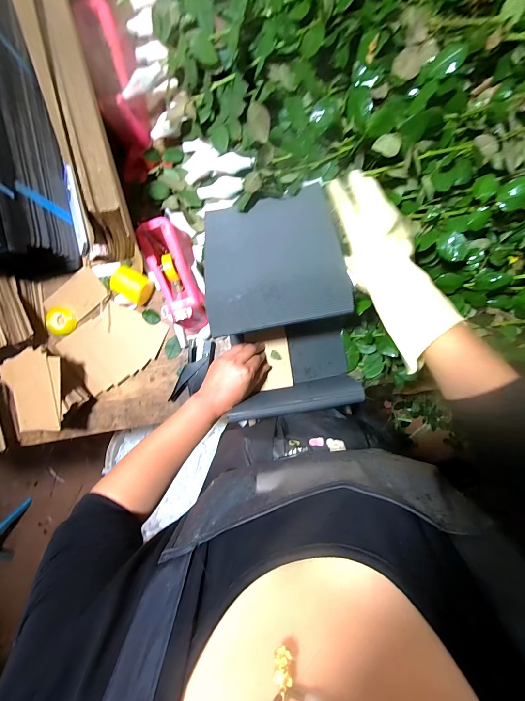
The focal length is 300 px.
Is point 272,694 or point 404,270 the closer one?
point 272,694

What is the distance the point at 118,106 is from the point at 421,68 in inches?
20.49

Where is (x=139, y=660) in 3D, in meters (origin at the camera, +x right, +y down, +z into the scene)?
(-0.075, 0.190, 0.183)

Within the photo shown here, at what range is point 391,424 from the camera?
1.40 m

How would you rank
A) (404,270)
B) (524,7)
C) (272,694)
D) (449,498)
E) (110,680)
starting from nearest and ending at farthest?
1. (272,694)
2. (110,680)
3. (449,498)
4. (404,270)
5. (524,7)

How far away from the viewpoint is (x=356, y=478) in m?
0.23

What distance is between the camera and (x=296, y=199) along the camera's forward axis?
0.51 meters

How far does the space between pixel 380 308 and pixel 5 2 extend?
2.816 feet

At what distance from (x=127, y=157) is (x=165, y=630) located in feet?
2.31

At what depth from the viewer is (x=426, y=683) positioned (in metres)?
0.15

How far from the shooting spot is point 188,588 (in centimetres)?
21.1

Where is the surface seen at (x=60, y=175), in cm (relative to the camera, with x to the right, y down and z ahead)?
(-42.1, -36.4, 62.2)

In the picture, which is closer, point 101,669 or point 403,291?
point 101,669

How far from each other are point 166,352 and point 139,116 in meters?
0.46

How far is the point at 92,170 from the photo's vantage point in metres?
0.44

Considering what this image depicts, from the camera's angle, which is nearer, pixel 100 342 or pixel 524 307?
pixel 524 307

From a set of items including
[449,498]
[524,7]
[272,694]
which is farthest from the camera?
[524,7]

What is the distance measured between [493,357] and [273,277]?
0.30 meters

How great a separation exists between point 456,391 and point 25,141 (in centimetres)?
80.6

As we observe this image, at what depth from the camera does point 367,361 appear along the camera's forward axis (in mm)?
564

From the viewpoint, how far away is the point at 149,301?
640 mm

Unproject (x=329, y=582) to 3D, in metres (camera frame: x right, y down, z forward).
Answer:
(0.044, 0.153, 0.197)

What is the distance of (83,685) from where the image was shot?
0.18m
